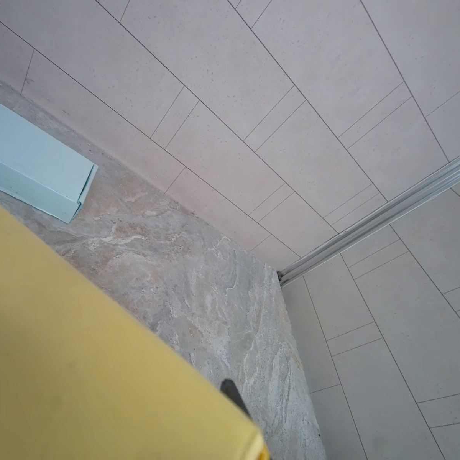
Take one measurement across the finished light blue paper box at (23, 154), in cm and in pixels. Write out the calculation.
Actual span ≈ 10.7 cm
Edges: (5, 192), (38, 127)
Apparent span = √((38 − 5)² + (192 − 127)²) = 73 px
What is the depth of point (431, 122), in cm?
53.5
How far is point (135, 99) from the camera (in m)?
0.510
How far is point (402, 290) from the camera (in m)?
0.583
